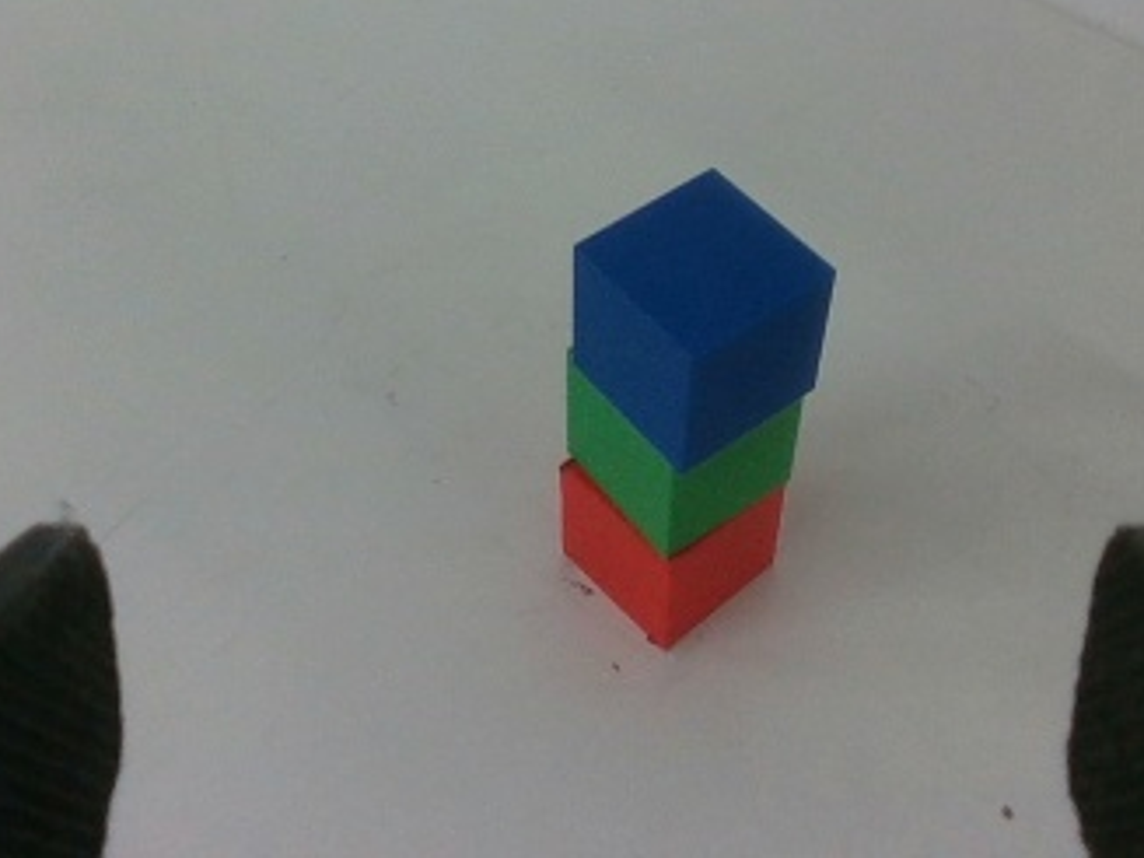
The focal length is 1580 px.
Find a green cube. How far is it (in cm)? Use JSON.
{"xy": [669, 502], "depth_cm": 44.5}
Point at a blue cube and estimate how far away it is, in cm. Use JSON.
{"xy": [701, 285], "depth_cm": 41.6}
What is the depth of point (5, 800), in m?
0.096
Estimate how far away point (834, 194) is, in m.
0.644
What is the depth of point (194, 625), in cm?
50.7
